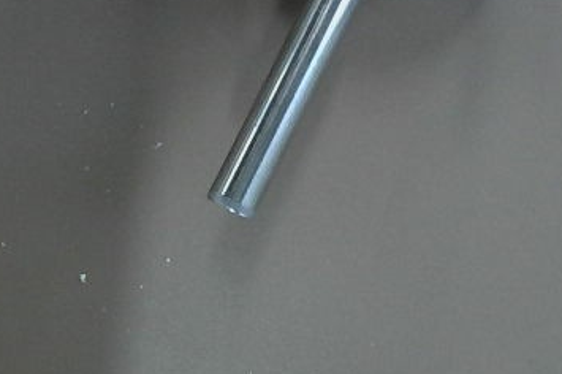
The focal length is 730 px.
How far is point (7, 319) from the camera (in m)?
0.314
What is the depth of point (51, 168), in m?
0.310
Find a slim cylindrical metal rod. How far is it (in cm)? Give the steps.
Position in the image: (255, 152)
Endpoints: (264, 81), (306, 102)
Size in the image = sqrt((306 - 264)^2 + (102 - 81)^2) = 47 px
Real size: about 1.7 cm
Distance from the camera = focal length * real size / size in the image = 730 * 1.7 / 47 = 26.4 cm
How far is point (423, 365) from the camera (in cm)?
32.0
